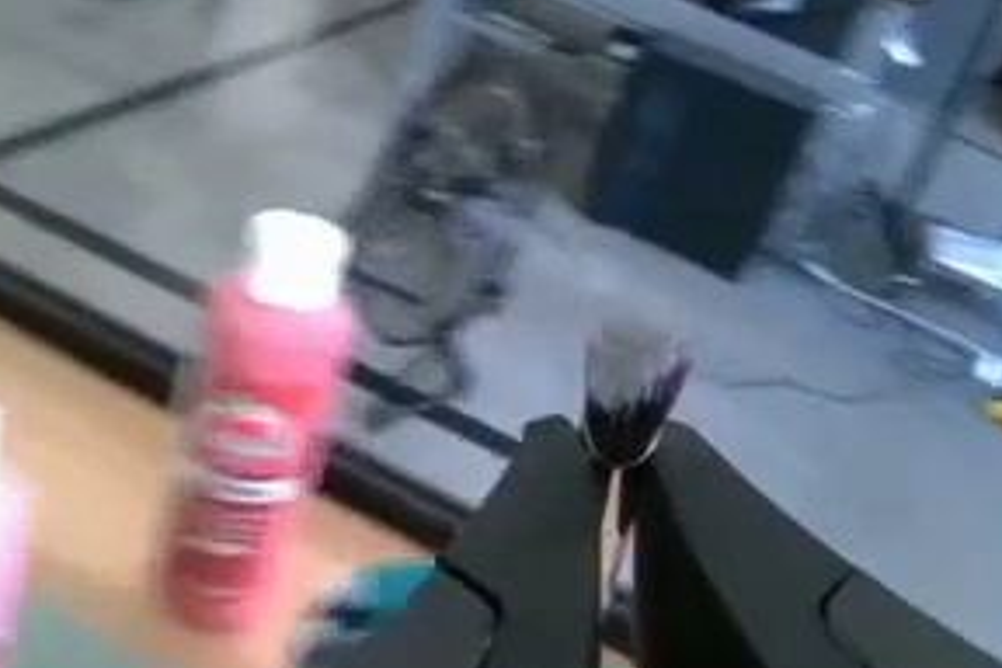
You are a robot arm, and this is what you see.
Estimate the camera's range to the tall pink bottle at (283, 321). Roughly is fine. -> Relative to the camera, the tall pink bottle at (283, 321) sits at a depth of 37 centimeters.
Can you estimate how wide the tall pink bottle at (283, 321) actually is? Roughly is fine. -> The real width of the tall pink bottle at (283, 321) is roughly 5 centimeters.
